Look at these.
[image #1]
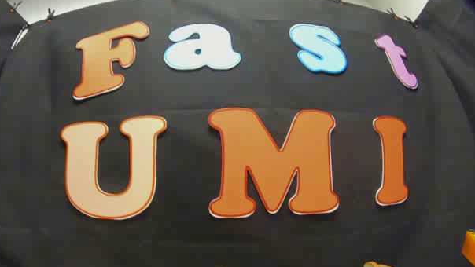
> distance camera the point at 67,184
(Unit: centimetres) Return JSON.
{"answer_cm": 55.3}
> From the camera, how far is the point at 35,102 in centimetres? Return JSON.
{"answer_cm": 59.8}
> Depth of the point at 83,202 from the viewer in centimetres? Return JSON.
{"answer_cm": 55.1}
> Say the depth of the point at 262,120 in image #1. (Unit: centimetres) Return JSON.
{"answer_cm": 70.1}
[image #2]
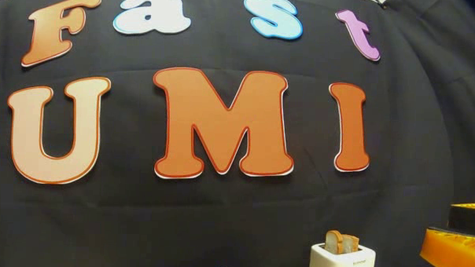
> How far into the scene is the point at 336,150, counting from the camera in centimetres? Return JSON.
{"answer_cm": 67.8}
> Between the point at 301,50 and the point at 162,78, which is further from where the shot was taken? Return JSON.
{"answer": "point at 301,50"}
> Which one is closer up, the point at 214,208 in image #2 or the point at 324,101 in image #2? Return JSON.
{"answer": "point at 214,208 in image #2"}
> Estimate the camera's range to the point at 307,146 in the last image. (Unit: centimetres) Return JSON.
{"answer_cm": 66.5}
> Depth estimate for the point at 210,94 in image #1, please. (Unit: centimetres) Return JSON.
{"answer_cm": 71.3}
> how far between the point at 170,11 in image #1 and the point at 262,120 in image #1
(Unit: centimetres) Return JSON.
{"answer_cm": 54.8}
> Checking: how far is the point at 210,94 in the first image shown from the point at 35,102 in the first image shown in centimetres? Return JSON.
{"answer_cm": 55.0}
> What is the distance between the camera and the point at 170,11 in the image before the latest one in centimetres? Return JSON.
{"answer_cm": 79.6}
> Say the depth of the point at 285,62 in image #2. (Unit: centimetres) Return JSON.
{"answer_cm": 74.1}
